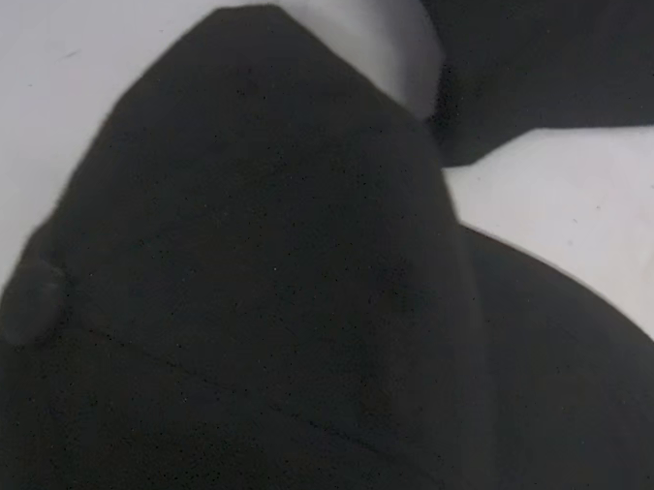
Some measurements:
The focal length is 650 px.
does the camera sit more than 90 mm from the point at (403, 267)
yes
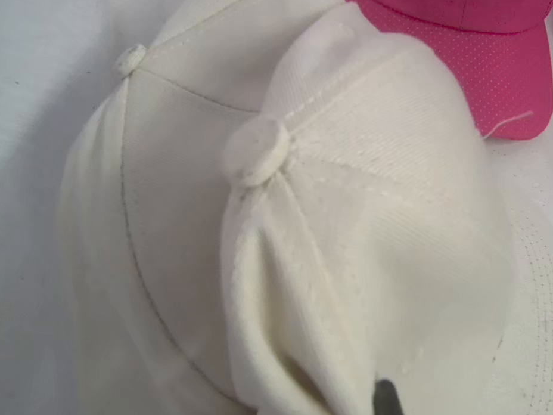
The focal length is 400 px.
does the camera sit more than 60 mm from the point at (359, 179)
yes
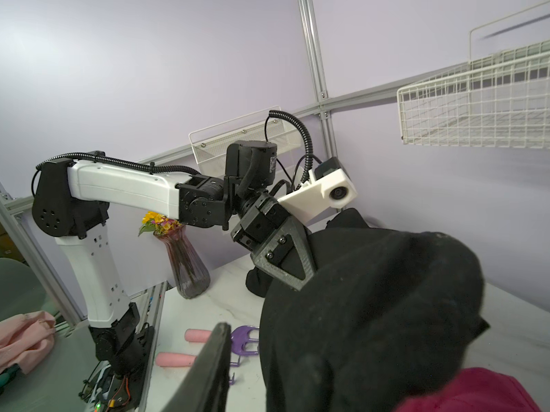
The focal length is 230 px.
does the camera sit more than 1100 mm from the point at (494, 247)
no
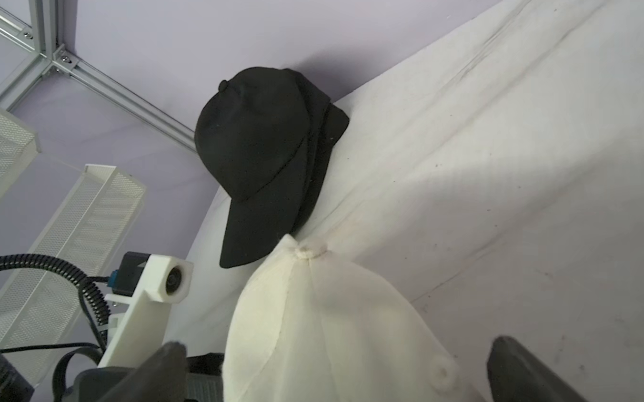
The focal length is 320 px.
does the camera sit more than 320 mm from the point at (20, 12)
yes
